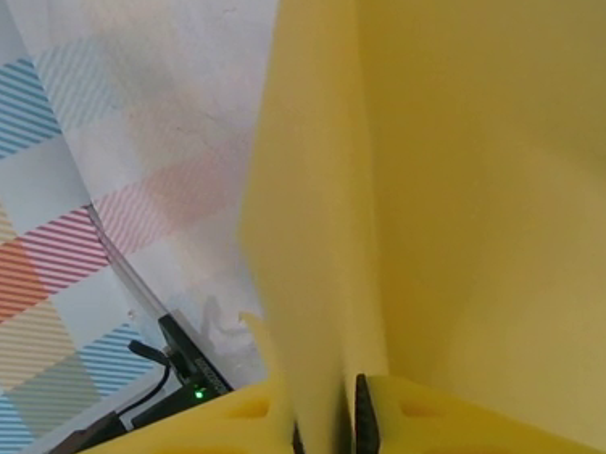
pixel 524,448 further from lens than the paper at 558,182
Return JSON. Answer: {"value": false}
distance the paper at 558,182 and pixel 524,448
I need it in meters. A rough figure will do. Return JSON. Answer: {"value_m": 0.05}
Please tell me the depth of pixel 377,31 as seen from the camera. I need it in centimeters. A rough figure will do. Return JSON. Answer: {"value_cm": 12}
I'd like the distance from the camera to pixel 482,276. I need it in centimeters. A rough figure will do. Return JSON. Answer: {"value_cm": 13}
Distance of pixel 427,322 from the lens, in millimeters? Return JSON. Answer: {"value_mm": 154}
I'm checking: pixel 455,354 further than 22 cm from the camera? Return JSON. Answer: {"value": false}
